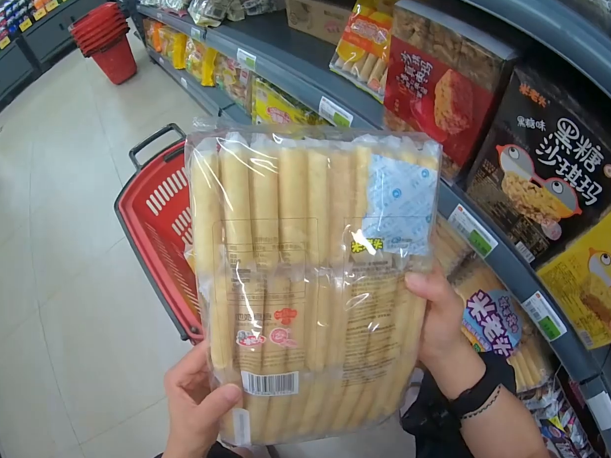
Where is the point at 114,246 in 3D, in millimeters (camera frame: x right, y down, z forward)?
(-635, 52, 873)

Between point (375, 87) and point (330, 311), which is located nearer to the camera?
point (330, 311)

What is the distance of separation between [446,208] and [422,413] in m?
0.284

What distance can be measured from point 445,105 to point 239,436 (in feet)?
1.379

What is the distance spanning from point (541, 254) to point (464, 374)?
18.9cm

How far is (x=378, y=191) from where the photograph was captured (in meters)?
0.204

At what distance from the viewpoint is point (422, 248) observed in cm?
21.7

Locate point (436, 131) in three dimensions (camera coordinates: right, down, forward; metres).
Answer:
(0.173, -0.129, 0.358)

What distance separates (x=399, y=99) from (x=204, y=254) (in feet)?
1.110

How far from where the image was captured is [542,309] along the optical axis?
31.8cm

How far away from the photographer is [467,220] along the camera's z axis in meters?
0.389

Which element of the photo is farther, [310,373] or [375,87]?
[375,87]

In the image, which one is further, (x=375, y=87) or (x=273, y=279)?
(x=375, y=87)

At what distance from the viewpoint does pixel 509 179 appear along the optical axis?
29.6 centimetres

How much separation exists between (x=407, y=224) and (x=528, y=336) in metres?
0.436

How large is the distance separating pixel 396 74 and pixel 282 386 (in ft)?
1.263

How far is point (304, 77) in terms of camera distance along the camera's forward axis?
53.5cm

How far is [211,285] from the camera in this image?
7.65 inches

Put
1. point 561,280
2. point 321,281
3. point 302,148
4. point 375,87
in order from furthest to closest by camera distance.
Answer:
point 375,87, point 561,280, point 321,281, point 302,148

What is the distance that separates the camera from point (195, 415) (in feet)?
0.674

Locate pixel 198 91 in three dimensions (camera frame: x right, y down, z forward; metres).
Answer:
(-0.403, -0.543, 1.044)

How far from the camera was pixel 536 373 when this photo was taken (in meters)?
0.383

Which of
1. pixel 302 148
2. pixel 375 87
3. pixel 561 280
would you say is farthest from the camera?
pixel 375 87
